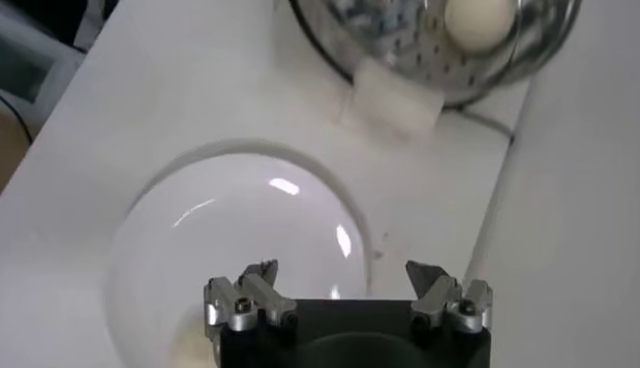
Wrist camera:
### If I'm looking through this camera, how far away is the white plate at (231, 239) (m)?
Around 0.435 metres.

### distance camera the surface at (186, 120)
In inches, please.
Around 17.1 inches.

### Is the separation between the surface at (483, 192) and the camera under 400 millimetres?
No.

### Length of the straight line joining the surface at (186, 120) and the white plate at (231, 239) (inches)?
Around 6.4 inches.

